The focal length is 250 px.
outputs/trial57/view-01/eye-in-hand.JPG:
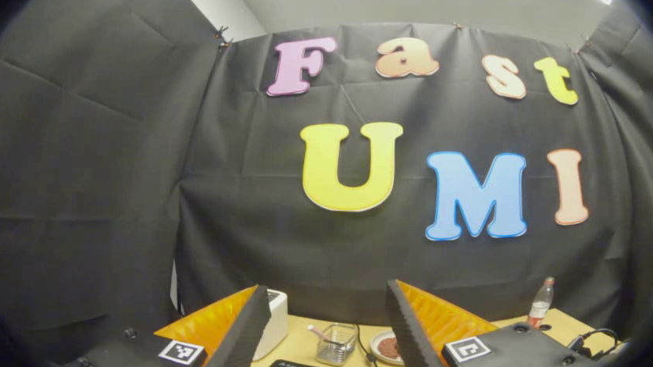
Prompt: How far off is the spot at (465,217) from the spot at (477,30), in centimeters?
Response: about 109 centimeters

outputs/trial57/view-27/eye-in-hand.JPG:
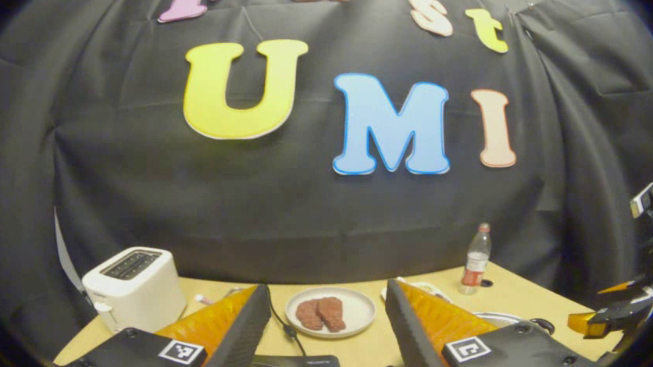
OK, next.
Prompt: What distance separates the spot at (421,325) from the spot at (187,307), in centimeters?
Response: about 64 centimeters

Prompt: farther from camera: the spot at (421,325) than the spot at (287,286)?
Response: no

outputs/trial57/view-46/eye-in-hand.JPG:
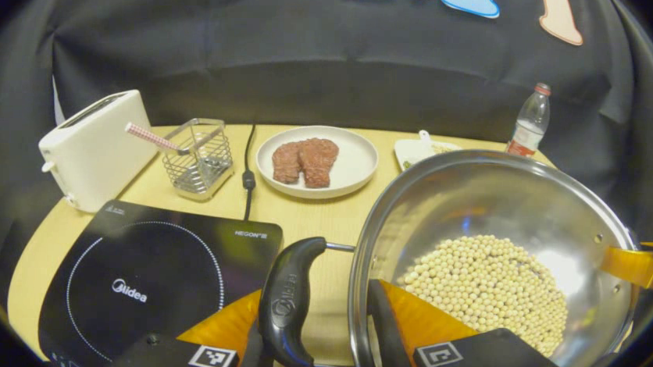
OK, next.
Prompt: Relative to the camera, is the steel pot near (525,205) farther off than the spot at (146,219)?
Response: no

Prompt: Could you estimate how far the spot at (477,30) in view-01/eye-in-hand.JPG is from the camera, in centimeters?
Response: about 89 centimeters

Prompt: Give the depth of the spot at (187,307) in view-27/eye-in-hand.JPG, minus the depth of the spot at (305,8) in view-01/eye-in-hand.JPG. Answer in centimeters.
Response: -174 centimeters

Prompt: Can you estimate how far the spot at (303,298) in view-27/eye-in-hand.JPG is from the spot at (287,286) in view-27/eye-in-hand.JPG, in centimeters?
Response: about 10 centimeters

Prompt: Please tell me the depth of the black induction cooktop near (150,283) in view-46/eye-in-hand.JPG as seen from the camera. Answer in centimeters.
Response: about 19 centimeters

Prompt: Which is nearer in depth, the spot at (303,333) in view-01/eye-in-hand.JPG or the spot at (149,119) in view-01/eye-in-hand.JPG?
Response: the spot at (303,333) in view-01/eye-in-hand.JPG

